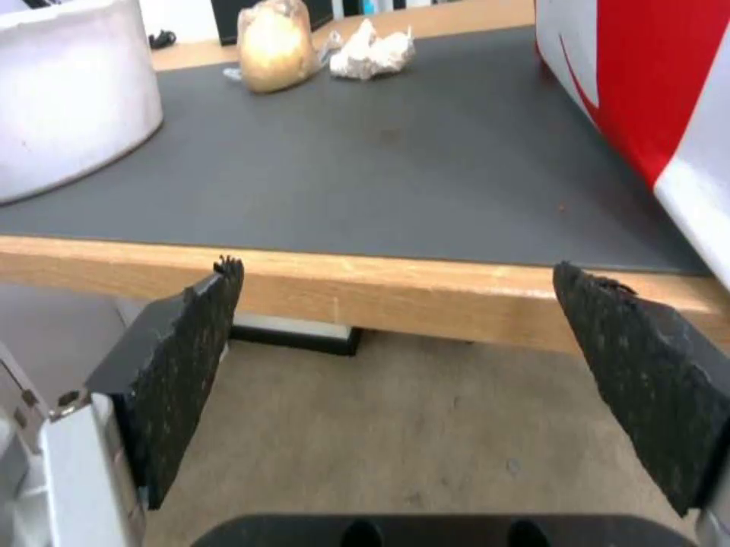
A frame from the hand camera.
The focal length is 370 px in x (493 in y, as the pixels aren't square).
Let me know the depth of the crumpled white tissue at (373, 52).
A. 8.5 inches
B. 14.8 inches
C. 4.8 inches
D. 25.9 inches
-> B
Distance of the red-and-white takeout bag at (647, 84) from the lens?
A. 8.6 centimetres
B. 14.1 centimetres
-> B
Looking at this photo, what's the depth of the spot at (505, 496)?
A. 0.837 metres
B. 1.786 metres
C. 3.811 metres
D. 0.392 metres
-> A
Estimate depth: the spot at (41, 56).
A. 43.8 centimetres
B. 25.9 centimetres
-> B
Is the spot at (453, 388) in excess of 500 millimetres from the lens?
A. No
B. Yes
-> B
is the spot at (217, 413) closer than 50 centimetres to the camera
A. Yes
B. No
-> B
